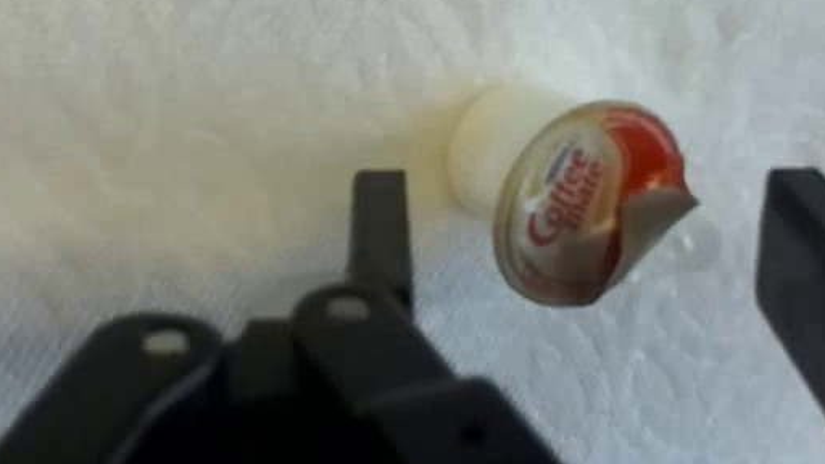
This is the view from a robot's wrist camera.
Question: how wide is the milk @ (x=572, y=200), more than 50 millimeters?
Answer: No.

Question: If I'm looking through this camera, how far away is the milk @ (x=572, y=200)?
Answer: The depth is 17.1 centimeters.

